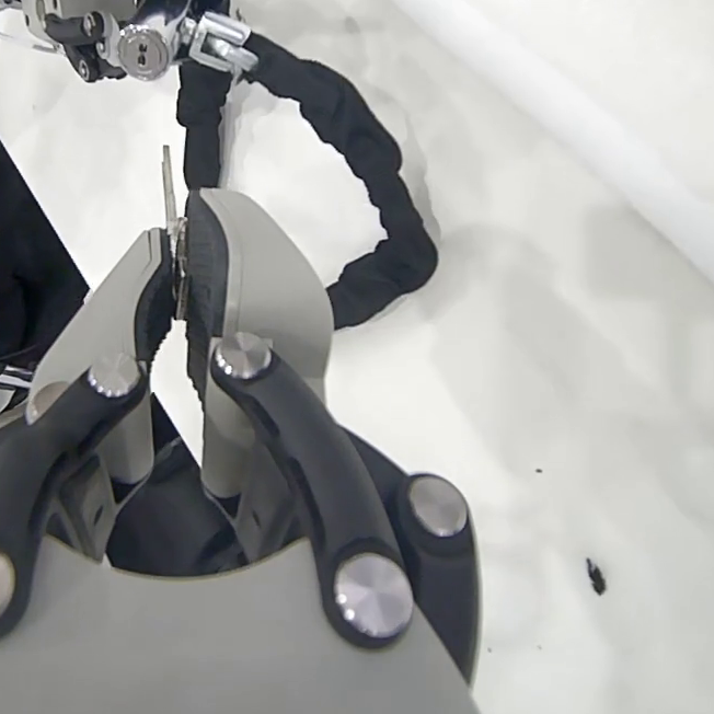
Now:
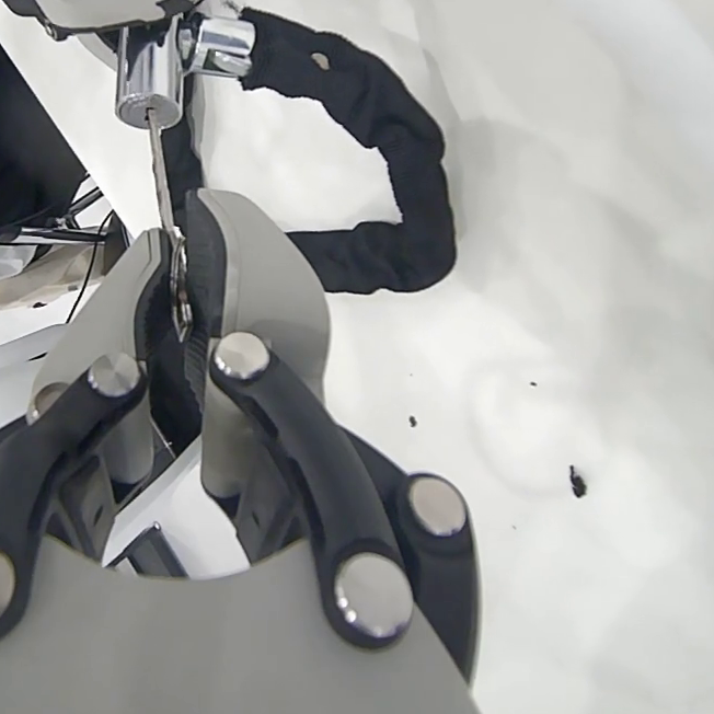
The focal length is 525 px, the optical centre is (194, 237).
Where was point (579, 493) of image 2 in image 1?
[600, 589]
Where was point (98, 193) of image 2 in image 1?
hidden
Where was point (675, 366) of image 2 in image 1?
[658, 428]
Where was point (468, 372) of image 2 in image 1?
[472, 465]
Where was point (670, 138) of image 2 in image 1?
[613, 222]
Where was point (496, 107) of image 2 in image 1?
[472, 209]
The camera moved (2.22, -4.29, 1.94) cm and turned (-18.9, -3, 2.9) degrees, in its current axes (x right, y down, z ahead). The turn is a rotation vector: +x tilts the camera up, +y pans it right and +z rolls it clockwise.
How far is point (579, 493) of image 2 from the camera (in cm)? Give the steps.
Match in image 1: (600, 589)
Lens distortion: too large to triangulate
Depth by eye ≈ 21.1 cm
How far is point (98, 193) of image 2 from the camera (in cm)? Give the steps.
Match in image 1: hidden, so can't triangulate
Depth by eye ≈ 90.2 cm
